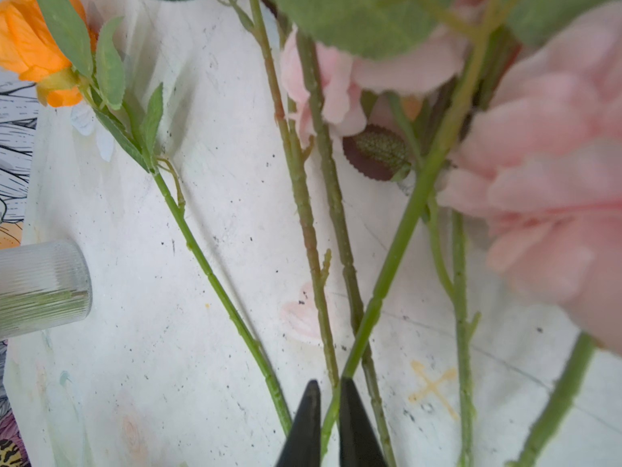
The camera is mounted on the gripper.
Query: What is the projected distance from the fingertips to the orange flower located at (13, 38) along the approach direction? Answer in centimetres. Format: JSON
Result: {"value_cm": 15.6}
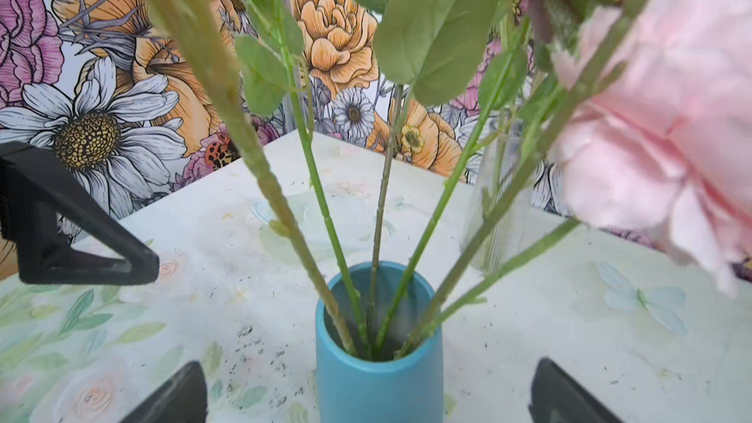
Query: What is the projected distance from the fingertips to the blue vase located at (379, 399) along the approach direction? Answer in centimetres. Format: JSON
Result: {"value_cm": 4.1}
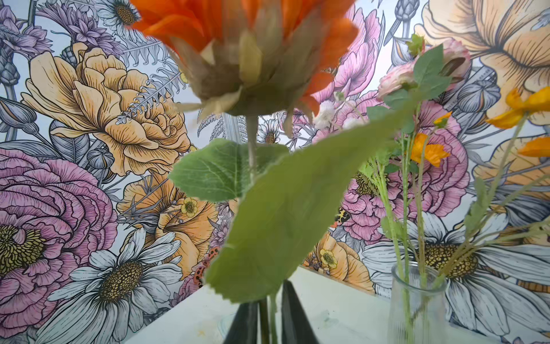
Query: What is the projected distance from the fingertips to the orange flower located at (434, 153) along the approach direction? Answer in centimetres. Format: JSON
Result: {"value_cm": 25.1}
